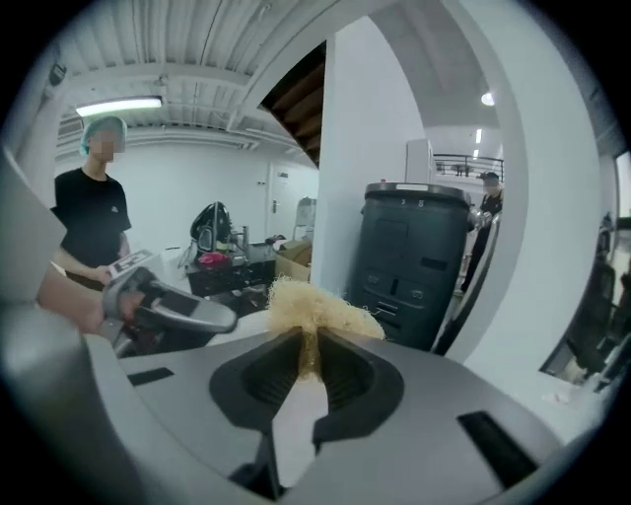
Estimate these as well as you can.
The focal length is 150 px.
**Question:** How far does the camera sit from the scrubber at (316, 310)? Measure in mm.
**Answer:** ~109 mm.

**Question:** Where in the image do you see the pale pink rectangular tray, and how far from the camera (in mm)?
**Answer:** I don't see any pale pink rectangular tray in this image.

